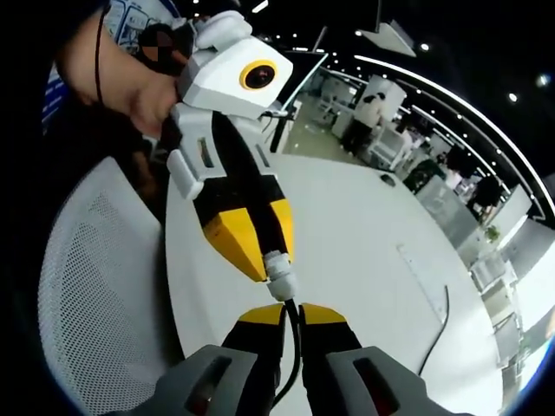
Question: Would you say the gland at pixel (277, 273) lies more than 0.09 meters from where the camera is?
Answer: Yes

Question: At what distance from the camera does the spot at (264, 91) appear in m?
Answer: 0.115 meters

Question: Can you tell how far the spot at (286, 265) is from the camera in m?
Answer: 0.110 meters

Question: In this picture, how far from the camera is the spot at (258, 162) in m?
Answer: 0.134 meters

